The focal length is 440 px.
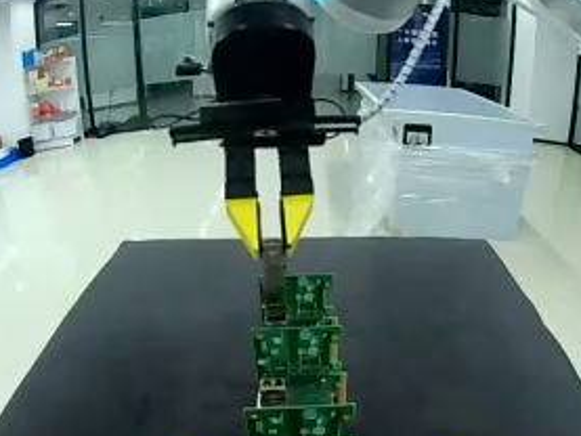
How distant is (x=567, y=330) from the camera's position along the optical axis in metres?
1.775

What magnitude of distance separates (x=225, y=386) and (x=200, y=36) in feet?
18.718

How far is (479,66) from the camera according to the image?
516.6 cm

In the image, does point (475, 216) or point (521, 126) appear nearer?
point (521, 126)

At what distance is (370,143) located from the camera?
115.65 inches

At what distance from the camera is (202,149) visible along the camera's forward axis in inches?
186.06

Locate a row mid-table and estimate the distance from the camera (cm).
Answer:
(300, 418), 23.7 cm

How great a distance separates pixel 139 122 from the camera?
5.631 m

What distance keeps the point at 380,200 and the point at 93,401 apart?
2.424 m

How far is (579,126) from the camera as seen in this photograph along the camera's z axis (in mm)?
4939

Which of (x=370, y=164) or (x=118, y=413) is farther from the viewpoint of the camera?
(x=370, y=164)

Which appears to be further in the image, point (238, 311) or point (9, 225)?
point (9, 225)

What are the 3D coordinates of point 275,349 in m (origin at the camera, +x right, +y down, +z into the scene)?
(-0.011, 0.094, 0.309)

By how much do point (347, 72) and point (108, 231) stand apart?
376.7cm

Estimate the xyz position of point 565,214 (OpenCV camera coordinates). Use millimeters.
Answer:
(2279, -113, 3200)

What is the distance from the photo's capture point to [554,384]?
0.422 meters

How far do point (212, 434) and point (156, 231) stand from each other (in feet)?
8.380

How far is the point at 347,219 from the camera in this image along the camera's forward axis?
291.1 centimetres
